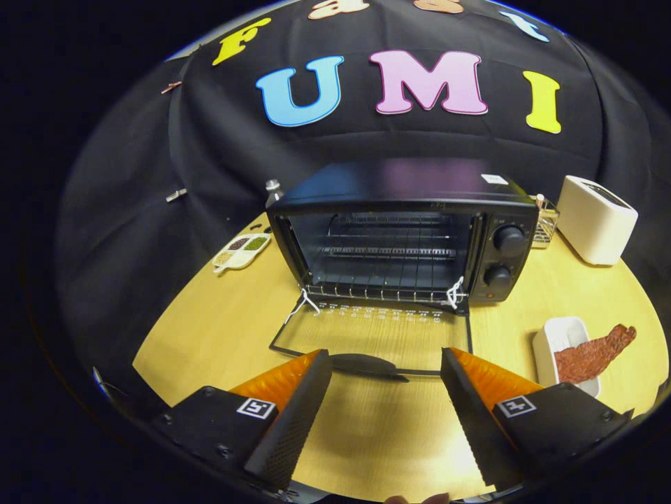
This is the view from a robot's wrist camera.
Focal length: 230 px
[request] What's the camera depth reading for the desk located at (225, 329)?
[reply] 38.6cm.
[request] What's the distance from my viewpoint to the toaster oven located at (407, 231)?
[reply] Roughly 43.6cm.
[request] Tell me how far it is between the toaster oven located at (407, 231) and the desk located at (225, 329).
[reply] Around 42.2cm.
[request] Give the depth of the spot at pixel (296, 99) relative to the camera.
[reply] 61.1cm from the camera.
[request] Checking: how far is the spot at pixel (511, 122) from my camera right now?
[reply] It's 45.2cm away.
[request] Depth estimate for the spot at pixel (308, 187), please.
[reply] It's about 33.6cm away.
